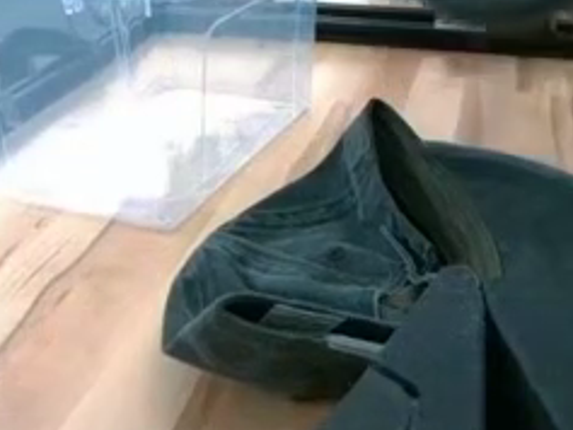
### What is the true 3D distance from point (102, 315) to point (363, 32)?
~44.5 centimetres

### Compare the depth of point (102, 315) and point (516, 416); which is closer to the camera?
point (516, 416)

### Now find how far point (421, 341) is from point (146, 308).
~28.6 centimetres

### Check whether the distance from the camera to point (363, 32) exceeds 50 centimetres.
yes

### What distance is point (571, 373) from the camera at?
~7.2 centimetres

### Which one's nearer, point (146, 308) or point (421, 341)?
point (421, 341)

